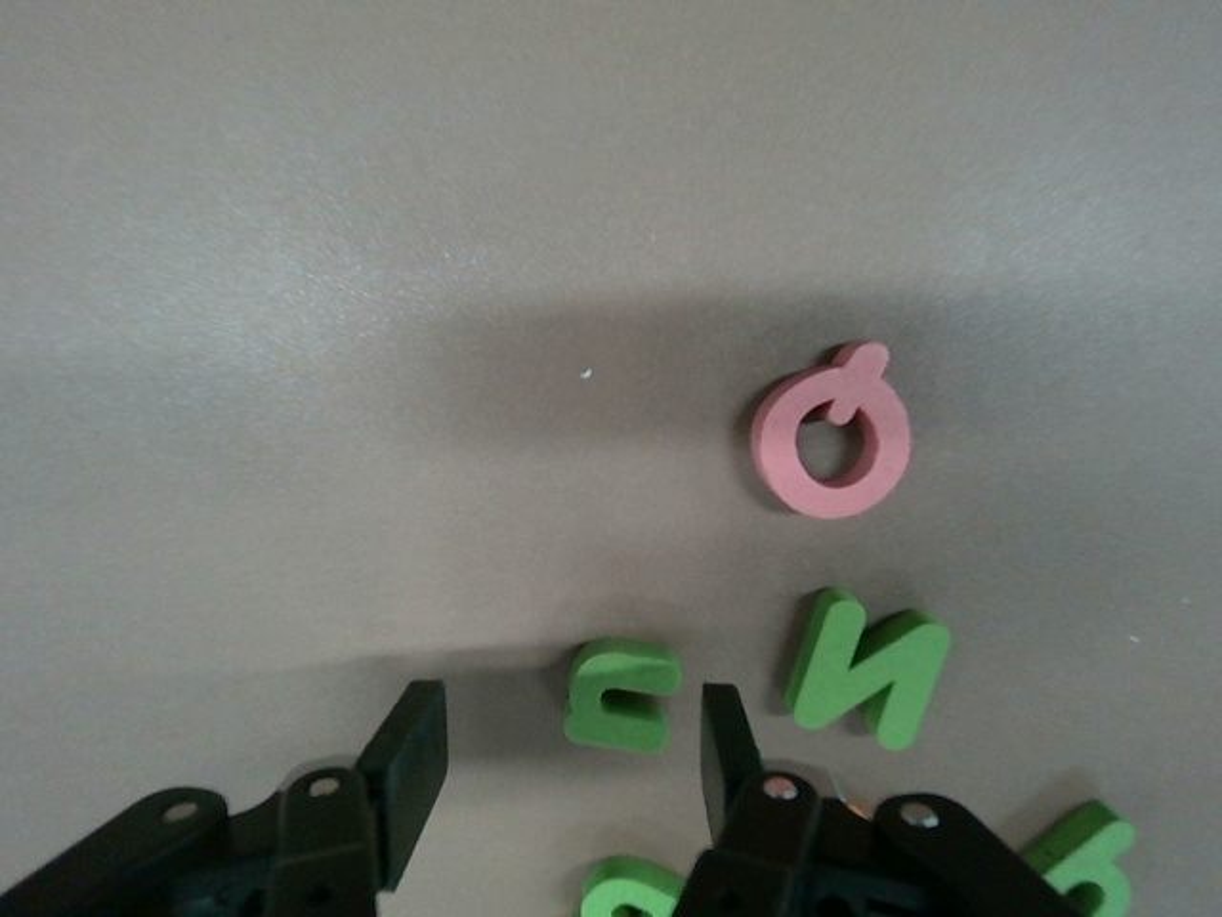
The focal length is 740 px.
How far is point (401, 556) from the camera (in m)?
0.165
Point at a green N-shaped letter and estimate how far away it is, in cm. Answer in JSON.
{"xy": [884, 667], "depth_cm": 16.8}
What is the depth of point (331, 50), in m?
0.147
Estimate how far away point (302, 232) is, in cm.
15.2
